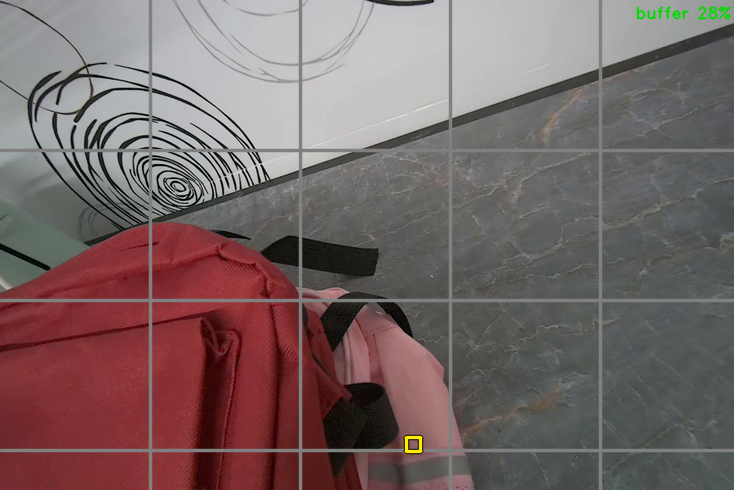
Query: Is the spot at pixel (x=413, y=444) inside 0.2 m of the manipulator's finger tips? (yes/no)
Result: Yes.
